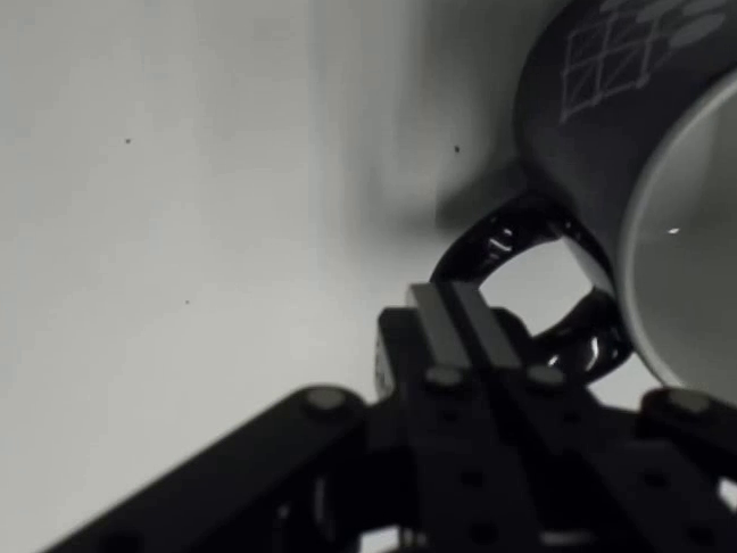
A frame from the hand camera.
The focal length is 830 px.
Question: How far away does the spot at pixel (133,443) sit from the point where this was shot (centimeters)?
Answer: ~29.5 centimeters.

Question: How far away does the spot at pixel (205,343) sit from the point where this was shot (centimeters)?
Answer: ~27.8 centimeters.

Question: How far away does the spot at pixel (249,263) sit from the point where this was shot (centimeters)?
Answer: ~26.6 centimeters.

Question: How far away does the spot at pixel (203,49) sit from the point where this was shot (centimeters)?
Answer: ~23.7 centimeters.

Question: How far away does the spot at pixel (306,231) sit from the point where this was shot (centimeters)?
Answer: ~26.1 centimeters.

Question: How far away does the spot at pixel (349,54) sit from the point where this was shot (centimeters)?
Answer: ~23.8 centimeters.

